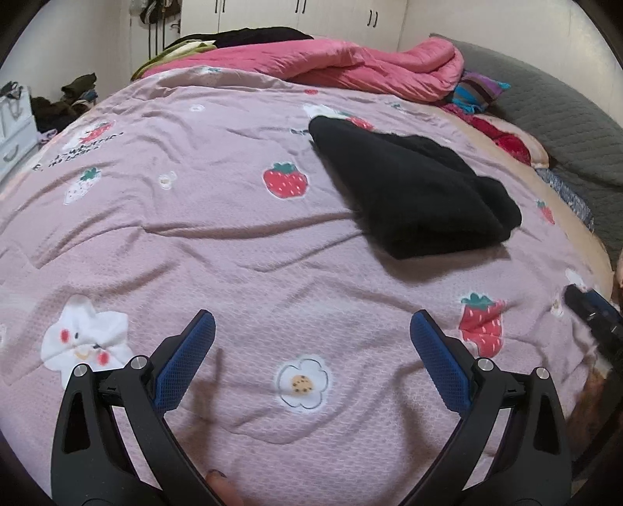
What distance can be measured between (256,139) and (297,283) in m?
0.262

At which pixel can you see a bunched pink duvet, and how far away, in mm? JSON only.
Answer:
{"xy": [350, 65], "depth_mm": 801}

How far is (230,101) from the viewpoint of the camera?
0.437 metres

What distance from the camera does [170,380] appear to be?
0.062 meters

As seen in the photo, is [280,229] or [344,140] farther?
[344,140]

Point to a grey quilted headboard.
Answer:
(545,116)

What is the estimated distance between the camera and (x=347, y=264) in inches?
7.52

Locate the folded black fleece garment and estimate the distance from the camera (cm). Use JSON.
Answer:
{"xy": [412, 194], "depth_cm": 17.4}

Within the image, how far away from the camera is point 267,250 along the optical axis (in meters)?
0.192

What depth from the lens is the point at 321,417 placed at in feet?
0.349

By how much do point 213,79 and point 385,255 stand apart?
63.8cm

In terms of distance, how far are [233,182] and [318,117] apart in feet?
0.562

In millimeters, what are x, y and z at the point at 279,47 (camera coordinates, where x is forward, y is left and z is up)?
(633, 115, 720)

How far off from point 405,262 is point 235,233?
150 mm

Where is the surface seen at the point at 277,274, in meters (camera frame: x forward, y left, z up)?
(0.175, 0.025, -0.020)

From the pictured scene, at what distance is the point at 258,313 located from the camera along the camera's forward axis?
0.478 feet

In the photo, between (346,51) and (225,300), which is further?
(346,51)

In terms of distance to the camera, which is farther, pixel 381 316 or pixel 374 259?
pixel 374 259

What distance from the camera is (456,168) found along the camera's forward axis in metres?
0.264

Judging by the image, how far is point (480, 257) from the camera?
21.0 centimetres
